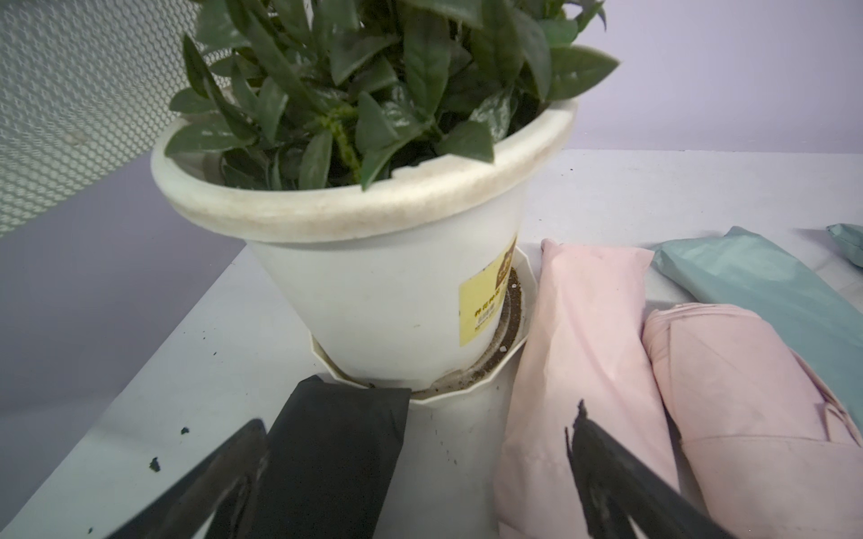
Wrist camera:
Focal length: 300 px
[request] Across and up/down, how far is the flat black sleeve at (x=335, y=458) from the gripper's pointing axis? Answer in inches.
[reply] Move 1.6 in left and 1.7 in down.
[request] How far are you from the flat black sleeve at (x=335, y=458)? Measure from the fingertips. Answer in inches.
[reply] That's about 2.5 in.
